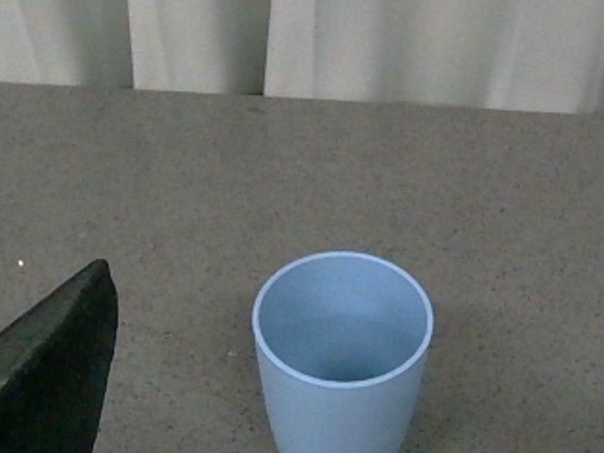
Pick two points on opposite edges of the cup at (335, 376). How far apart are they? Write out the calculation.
Physical size ≈ 6.9 cm
Edge pixels: (264, 387), (424, 363)
Apparent size = √((424 - 264)² + (387 - 363)²) = 162 px
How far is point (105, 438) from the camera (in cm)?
39.5
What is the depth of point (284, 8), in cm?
66.1
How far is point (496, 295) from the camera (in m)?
0.495
